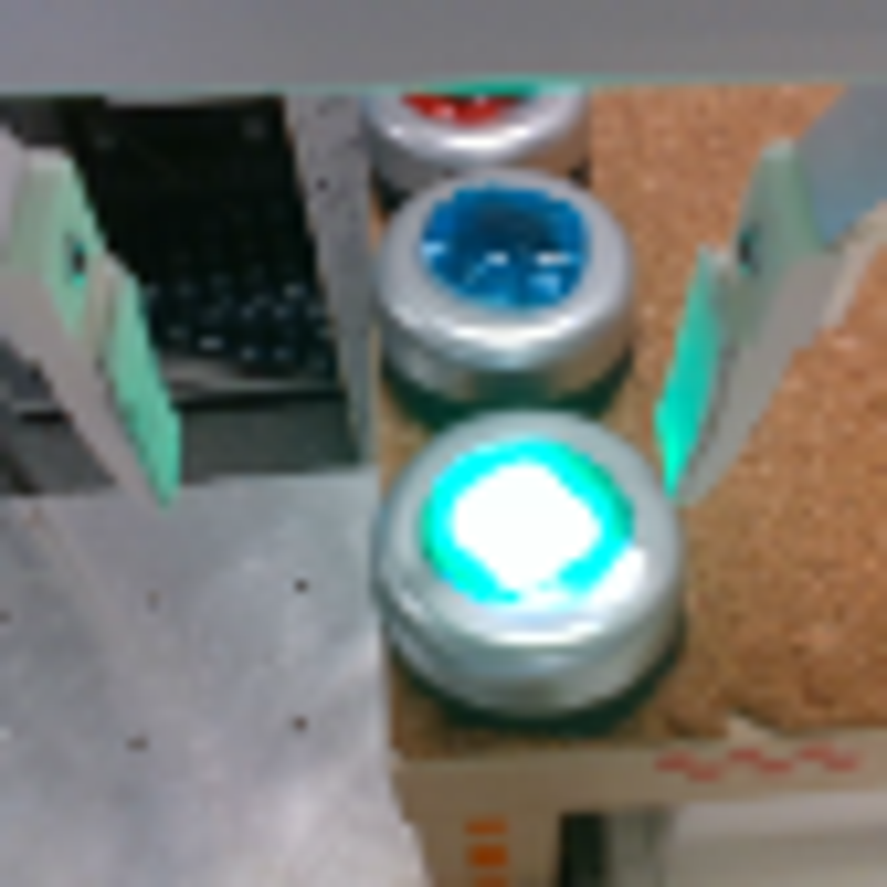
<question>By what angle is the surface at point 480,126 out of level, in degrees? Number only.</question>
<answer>3</answer>
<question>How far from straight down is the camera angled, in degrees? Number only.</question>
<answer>37</answer>
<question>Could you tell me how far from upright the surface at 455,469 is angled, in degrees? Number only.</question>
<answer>73</answer>
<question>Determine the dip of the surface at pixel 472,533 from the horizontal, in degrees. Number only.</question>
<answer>10</answer>
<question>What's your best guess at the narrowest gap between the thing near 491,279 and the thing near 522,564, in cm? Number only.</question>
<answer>1.7</answer>
